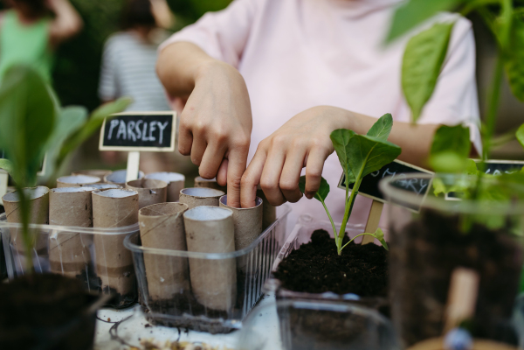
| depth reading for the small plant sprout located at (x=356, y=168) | 401 mm. |
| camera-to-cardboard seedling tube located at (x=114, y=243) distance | 415 mm. |
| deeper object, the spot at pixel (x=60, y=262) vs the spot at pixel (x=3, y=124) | The spot at pixel (x=60, y=262). |
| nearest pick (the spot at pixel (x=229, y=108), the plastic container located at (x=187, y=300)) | The plastic container located at (x=187, y=300). |
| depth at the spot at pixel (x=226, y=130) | 457 mm. |
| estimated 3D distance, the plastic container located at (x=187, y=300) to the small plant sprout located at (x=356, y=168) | 195 mm. |
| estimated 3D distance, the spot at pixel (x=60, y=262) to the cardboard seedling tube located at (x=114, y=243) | 61 mm. |
